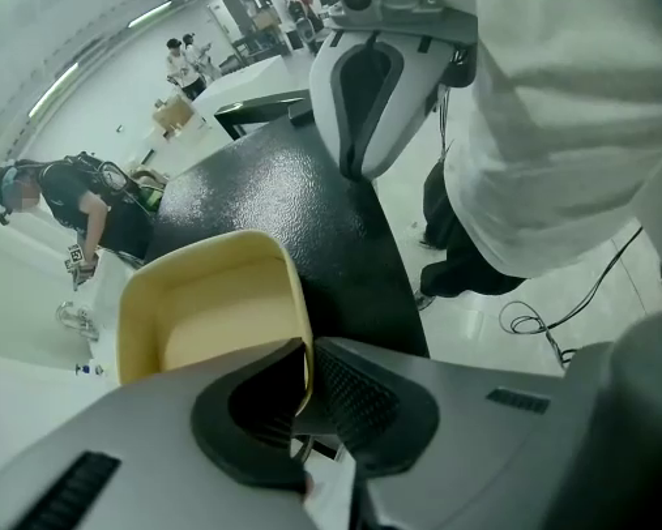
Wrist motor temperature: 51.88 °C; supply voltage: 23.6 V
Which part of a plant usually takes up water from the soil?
The roots
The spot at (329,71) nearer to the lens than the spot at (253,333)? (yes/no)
Yes
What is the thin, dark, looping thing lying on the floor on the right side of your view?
It is a black cable.
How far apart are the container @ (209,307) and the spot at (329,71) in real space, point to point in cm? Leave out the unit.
21.0
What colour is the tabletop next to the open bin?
The tabletop is black.
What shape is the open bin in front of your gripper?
Rectangular with rounded corners
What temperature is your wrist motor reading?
51.88 °C
